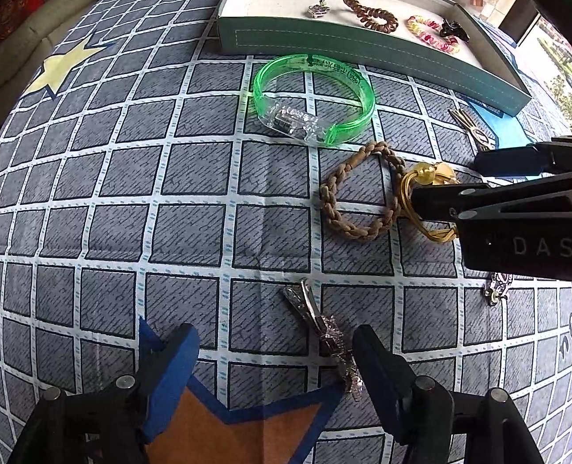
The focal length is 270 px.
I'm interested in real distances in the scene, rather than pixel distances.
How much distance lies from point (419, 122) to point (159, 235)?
0.18 meters

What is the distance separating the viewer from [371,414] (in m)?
0.11

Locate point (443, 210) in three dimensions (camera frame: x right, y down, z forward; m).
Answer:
(0.078, -0.012, 0.119)

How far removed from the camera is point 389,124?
16.4 cm

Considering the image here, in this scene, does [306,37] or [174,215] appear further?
[306,37]

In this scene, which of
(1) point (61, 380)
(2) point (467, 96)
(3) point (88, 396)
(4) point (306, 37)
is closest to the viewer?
(3) point (88, 396)

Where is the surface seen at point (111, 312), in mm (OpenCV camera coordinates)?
(-90, 40, 115)

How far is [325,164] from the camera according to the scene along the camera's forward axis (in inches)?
5.87

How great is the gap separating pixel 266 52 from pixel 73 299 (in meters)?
0.21

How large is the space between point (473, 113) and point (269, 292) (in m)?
0.23

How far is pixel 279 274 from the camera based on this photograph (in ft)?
0.42

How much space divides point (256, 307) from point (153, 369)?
0.06 meters

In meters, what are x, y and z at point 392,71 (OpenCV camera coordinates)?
(0.088, -0.134, 0.184)

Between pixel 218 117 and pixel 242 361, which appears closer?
pixel 242 361

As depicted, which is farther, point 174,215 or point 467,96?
point 467,96

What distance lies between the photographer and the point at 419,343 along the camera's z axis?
0.397ft

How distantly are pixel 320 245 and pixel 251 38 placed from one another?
15.7 centimetres

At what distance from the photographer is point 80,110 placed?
0.514ft

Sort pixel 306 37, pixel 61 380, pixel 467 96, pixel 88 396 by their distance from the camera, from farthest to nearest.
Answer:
pixel 467 96
pixel 306 37
pixel 61 380
pixel 88 396

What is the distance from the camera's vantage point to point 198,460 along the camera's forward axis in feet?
0.31

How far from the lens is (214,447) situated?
98mm

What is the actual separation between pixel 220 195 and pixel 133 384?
9.9 centimetres

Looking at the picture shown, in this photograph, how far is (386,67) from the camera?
18.1cm
